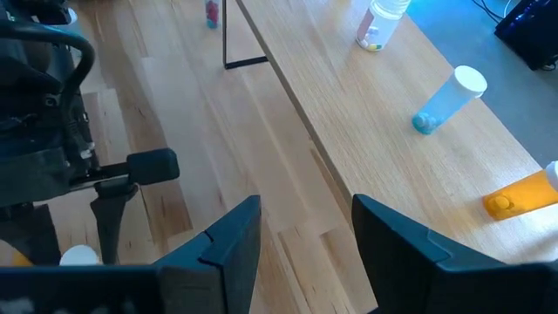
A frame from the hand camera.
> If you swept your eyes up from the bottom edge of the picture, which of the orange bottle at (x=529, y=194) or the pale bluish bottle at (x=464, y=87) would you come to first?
The orange bottle
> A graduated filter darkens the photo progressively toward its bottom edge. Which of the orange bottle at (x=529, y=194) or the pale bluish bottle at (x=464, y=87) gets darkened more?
The orange bottle
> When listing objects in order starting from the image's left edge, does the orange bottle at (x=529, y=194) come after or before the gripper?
After
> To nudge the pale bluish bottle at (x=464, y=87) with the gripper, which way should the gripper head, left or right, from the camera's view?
Right
